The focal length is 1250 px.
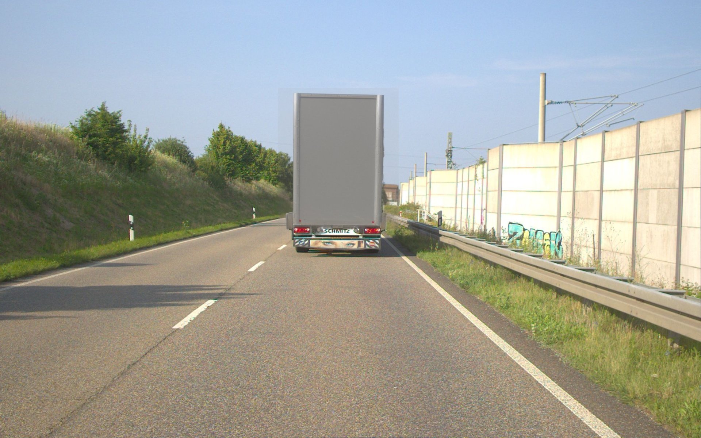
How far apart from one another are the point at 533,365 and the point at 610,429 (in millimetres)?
3233

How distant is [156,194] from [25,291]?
165 feet

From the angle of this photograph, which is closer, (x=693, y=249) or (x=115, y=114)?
(x=693, y=249)

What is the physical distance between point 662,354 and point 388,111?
2127 cm

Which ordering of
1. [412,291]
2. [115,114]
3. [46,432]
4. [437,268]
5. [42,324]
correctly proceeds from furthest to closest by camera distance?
[115,114] > [437,268] > [412,291] > [42,324] > [46,432]

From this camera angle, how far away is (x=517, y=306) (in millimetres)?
16927

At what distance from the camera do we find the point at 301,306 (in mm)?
17960

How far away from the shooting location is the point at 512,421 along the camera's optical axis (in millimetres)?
8797

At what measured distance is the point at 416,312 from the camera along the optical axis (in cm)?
1705

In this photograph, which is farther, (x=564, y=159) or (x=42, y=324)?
(x=564, y=159)

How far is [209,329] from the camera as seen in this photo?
1461cm

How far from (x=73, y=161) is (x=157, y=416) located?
48.7 metres

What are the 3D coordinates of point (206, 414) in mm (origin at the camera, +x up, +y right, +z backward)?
(-1431, -1017, -8990)

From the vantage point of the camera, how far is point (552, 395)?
9.93 metres

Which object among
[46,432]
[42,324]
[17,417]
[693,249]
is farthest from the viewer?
[693,249]

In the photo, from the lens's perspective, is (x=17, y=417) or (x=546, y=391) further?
(x=546, y=391)

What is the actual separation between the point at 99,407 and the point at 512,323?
297 inches

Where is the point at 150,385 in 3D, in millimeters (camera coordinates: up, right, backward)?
(-1402, -1637, -10340)

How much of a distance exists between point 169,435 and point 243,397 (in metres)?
1.60

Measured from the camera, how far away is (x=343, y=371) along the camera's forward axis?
37.0ft

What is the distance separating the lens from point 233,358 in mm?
12128

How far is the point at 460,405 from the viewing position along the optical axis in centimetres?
944

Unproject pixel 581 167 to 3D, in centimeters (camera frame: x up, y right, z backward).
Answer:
(183, 915, -4903)
